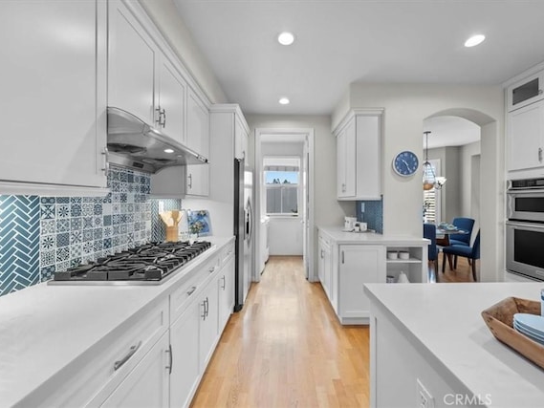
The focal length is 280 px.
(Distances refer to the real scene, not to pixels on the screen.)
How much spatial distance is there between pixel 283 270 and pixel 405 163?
9.62 ft

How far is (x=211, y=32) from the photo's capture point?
95.5 inches

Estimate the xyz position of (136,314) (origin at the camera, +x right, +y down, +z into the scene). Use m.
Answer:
(-0.48, 0.39, 1.03)

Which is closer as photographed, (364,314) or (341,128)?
(364,314)

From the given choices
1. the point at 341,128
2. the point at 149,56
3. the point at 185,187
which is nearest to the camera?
the point at 149,56

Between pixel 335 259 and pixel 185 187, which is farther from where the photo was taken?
pixel 335 259

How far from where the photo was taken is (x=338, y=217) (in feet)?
14.8

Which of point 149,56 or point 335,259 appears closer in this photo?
point 149,56

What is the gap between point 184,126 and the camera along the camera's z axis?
2437 millimetres

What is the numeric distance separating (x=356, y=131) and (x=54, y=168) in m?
3.04

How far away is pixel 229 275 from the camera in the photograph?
3030mm

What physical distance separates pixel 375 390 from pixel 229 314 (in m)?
2.11

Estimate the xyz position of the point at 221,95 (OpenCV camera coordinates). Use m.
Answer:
(-0.63, -1.38, 3.62)

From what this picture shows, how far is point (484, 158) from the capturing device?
348cm

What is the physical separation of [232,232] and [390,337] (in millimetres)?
2378

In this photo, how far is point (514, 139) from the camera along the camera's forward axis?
10.3ft

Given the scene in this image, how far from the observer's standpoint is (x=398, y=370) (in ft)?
3.17

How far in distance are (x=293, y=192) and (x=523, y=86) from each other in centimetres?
451

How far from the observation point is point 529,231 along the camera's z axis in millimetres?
2824

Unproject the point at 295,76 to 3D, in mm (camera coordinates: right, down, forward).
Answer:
(281, -1457, 3228)

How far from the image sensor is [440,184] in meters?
6.43

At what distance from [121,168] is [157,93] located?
1.89 ft

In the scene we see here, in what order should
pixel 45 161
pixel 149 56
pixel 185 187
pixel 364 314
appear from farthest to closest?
pixel 364 314 > pixel 185 187 > pixel 149 56 > pixel 45 161
